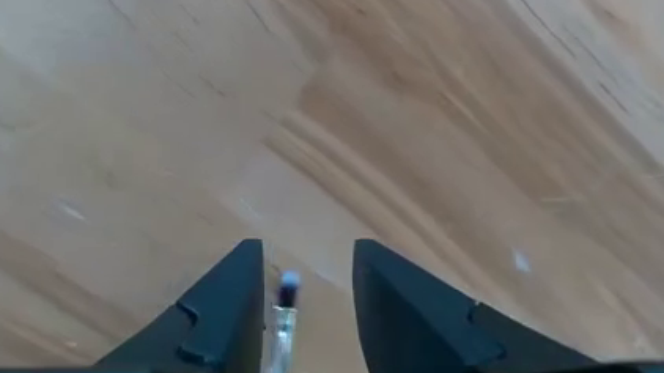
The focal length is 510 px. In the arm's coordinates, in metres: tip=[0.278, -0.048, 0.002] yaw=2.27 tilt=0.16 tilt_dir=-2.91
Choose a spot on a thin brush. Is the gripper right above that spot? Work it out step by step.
Thin brush: at (282, 336)
Spot straight below the gripper: (306, 233)
Gap right in the picture ≈ -0.005 m
Gap up in the picture ≈ -0.027 m
Picture right, in the arm's axes = (cos(yaw), sin(yaw)) = (cos(2.27), sin(2.27)) = (-0.644, 0.765)
Picture up, in the arm's axes = (-sin(yaw), cos(yaw)) = (-0.765, -0.644)
Move = gap right × picture right + gap up × picture up = -0.005 × (-0.644, 0.765) + (-0.027) × (-0.765, -0.644) = (0.024, 0.014) m
Target = tip + move = (0.278, -0.048) + (0.024, 0.014) = (0.302, -0.034) m
Length of the move = √(0.024² + 0.014²) = 0.028 m
Lined up (within 0.02 m)? 0.028 ≥ 0.02, so no
